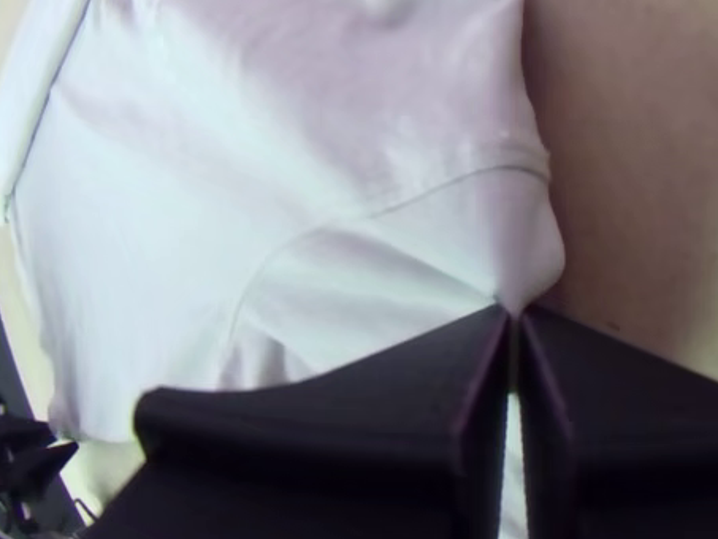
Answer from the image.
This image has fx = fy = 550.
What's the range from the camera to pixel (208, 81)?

20.7cm

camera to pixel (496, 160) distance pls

13.1cm

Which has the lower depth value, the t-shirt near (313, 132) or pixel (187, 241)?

the t-shirt near (313, 132)

